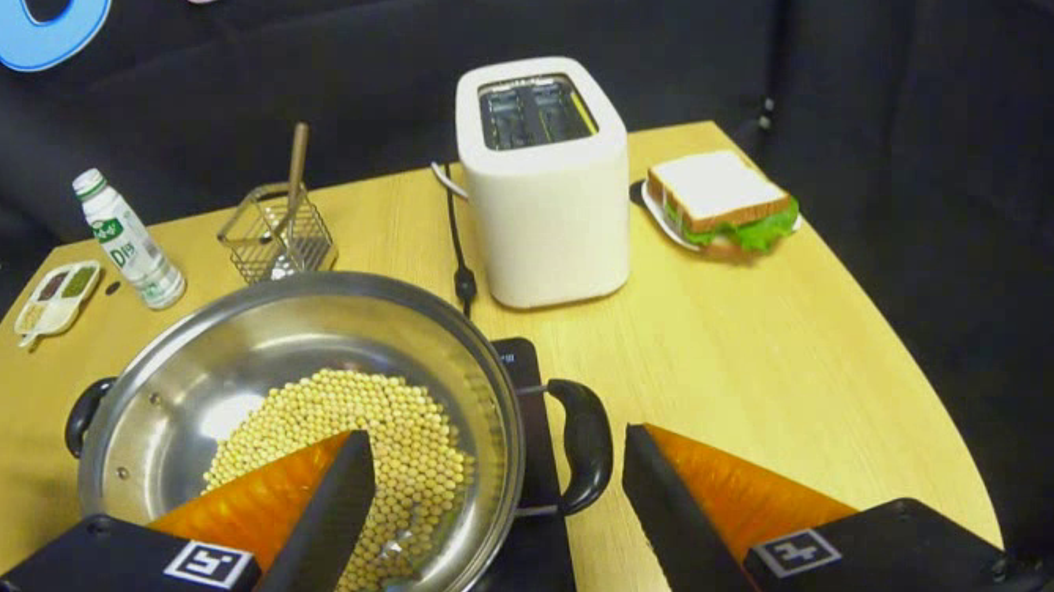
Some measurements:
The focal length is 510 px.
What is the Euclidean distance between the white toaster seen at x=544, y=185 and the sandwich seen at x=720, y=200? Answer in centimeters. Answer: roughly 19.1 centimeters
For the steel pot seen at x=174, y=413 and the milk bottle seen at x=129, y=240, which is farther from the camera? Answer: That would be the milk bottle.
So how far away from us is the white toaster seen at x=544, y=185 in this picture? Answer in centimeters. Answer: It's roughly 35.5 centimeters from the lens.
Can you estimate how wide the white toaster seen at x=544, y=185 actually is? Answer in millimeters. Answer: It measures about 121 millimeters.
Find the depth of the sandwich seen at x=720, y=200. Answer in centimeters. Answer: I'd say 43.4 centimeters.
